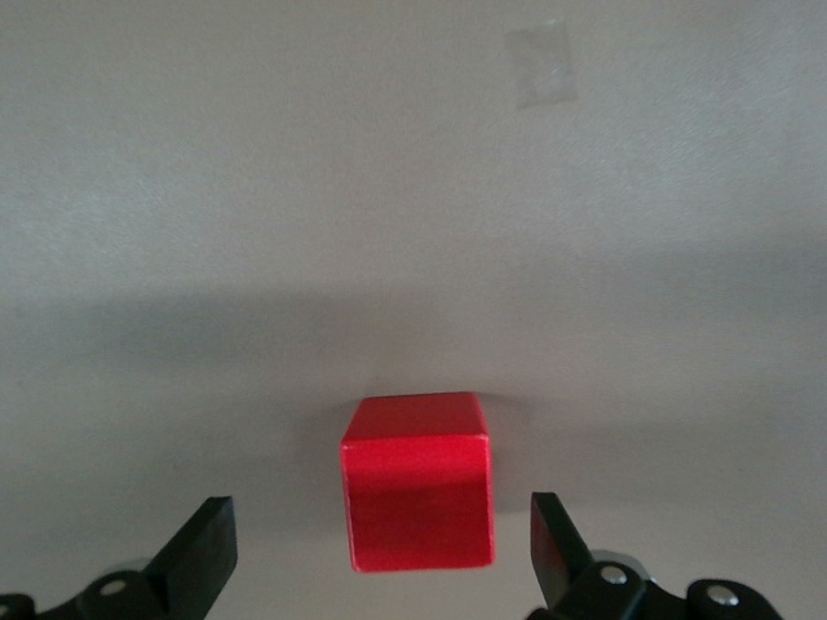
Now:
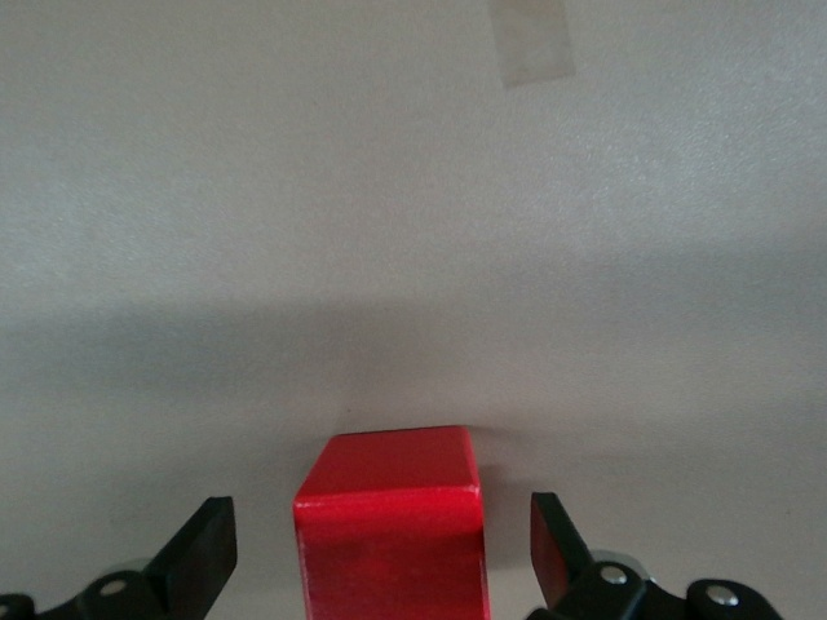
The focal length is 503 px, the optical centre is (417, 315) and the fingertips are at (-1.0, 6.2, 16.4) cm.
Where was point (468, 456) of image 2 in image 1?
[479, 415]
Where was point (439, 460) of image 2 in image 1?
[456, 417]
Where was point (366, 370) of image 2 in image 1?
[392, 344]
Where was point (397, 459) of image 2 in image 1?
[420, 415]
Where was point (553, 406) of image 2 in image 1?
[550, 377]
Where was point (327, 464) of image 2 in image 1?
[362, 419]
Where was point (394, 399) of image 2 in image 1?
[415, 369]
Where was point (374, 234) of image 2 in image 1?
[402, 229]
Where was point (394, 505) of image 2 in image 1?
[421, 449]
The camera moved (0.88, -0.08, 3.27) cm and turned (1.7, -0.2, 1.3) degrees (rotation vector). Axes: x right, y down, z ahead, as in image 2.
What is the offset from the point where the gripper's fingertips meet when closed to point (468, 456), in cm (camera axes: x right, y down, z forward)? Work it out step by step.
Same point in image 1: (479, 415)
Lens distortion: small
Corrected for the turn = (479, 415) rotated by (-1.7, 0.2, -1.3) degrees = (484, 429)
Shift in y = 429 - 456 = -27 px
Pixels from centre = 429 - 315 = 114 px
Depth = (focal length * move down - pixels from centre * move ahead) / shift = (503 * (-0.08) - 114 * 3.27) / (-27) = (-40.24 - 372.78) / (-27) = -413.02 / (-27) = 15.3 cm
Right of the camera = (x - centre x) * depth / focal length = (468 - 417) * 15.3 / 503 = 1.6 cm
Down from the camera = (y - centre y) * depth / focal length = (456 - 315) * 15.3 / 503 = 4.3 cm
Offset = (right, down, depth) - fingertips = (1.6, 4.3, 15.3) - (-1.0, 6.2, 16.4) = (2.6, -1.9, -1.1) cm
Between the fingers? no
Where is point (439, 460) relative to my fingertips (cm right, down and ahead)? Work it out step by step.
Same point in image 1: (456, 417)
Lens distortion: small
Corrected for the turn = (456, 417) rotated by (-1.7, 0.2, -1.3) degrees = (461, 432)
Shift in y = 432 - 460 = -28 px
Pixels from centre = 432 - 315 = 117 px
Depth = (focal length * move down - pixels from centre * move ahead) / shift = (503 * (-0.08) - 117 * 3.27) / (-28) = (-40.24 - 382.59) / (-28) = -422.83 / (-28) = 15.1 cm
Right of the camera = (x - centre x) * depth / focal length = (439 - 417) * 15.1 / 503 = 0.7 cm
Down from the camera = (y - centre y) * depth / focal length = (460 - 315) * 15.1 / 503 = 4.4 cm
Offset = (right, down, depth) - fingertips = (0.7, 4.4, 15.1) - (-1.0, 6.2, 16.4) = (1.7, -1.8, -1.3) cm
Between the fingers? no
